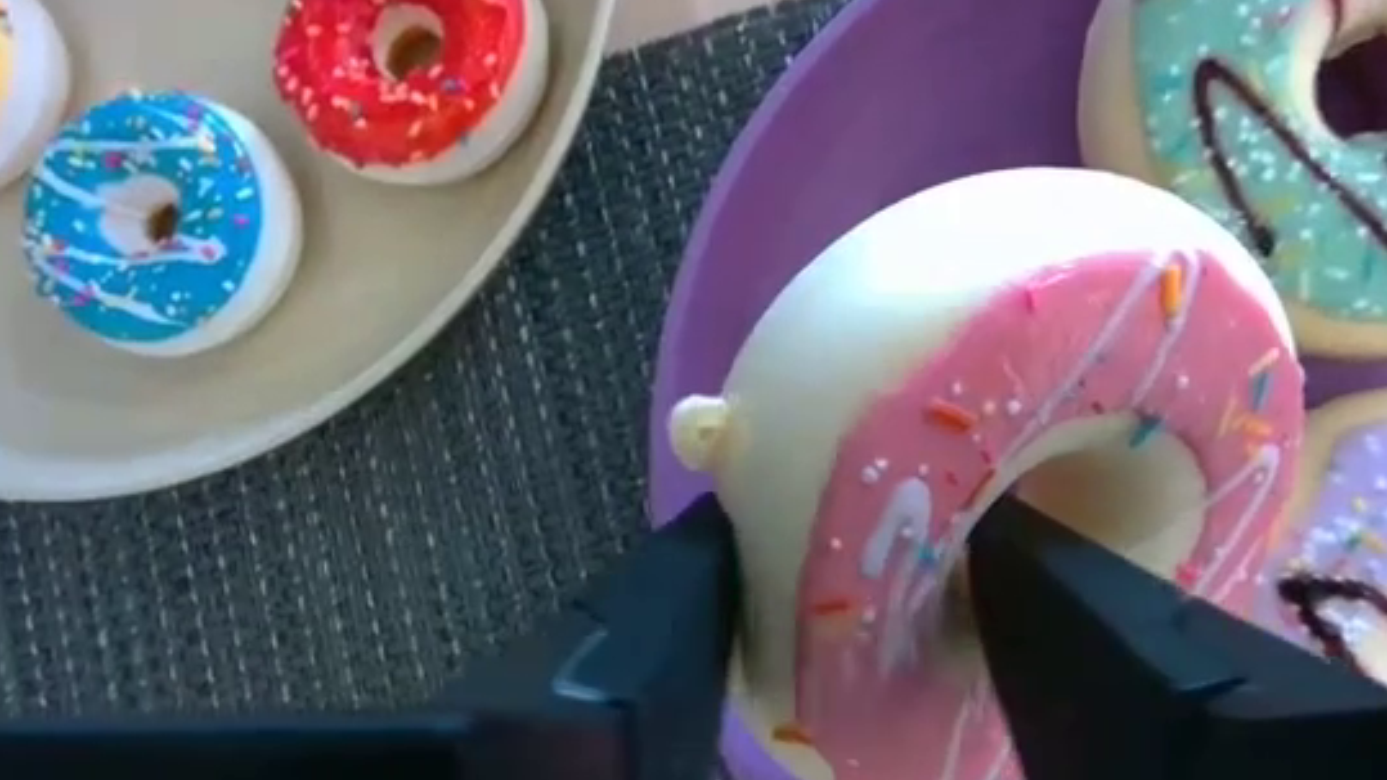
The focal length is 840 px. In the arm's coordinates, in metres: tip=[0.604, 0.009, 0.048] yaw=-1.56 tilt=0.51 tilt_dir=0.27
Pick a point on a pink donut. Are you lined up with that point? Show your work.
Pink donut: at (1028, 462)
Where the gripper would land: (872, 541)
Error right in the picture: about 0.017 m
Error up in the picture: about 0.009 m
Picture right, in the arm's axes = (cos(yaw), sin(yaw)) = (cos(-1.56), sin(-1.56)) = (0.011, -1.000)
Picture up, in the arm's axes = (-sin(yaw), cos(yaw)) = (1.000, 0.011)
Move = error right * picture right + error up * picture up = 0.017 * (0.011, -1.000) + 0.009 * (1.000, 0.011) = (0.009, -0.017) m
Goal = tip + move = (0.604, 0.009) + (0.009, -0.017) = (0.613, -0.008) m
Distance to move = sqrt(0.009^2 + (-0.017)^2) = 0.019 m
Lined up (within 0.02 m)? 0.019 < 0.02, so yes
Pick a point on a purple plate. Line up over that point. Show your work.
Purple plate: at (858, 127)
Where the gripper would land: (872, 541)
Error right in the picture: about -0.004 m
Error up in the picture: about 0.071 m
Picture right, in the arm's axes = (cos(yaw), sin(yaw)) = (cos(-1.56), sin(-1.56)) = (0.011, -1.000)
Picture up, in the arm's axes = (-sin(yaw), cos(yaw)) = (1.000, 0.011)
Move = error right * picture right + error up * picture up = -0.004 * (0.011, -1.000) + 0.071 * (1.000, 0.011) = (0.071, 0.005) m
Goal = tip + move = (0.604, 0.009) + (0.071, 0.005) = (0.675, 0.014) m
Distance to move = sqrt(0.071^2 + 0.005^2) = 0.071 m
Lined up before moving (within 0.02 m)? 0.071 >= 0.02, so no
